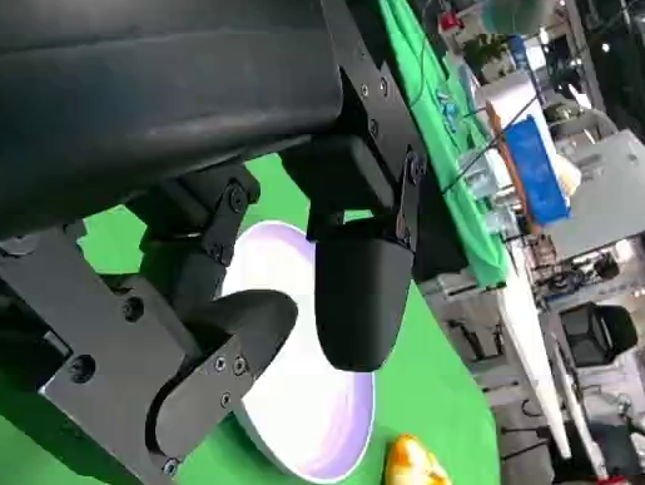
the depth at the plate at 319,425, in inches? The camera is 15.0 inches from the plate at 319,425.
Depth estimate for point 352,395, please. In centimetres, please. About 42.4 centimetres.
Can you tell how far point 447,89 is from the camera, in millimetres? Roughly 1074 millimetres from the viewpoint.
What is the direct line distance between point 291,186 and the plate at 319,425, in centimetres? It comes to 23.1 centimetres.
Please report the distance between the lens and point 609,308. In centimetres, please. It's 332.6 centimetres away.
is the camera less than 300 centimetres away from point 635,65 no
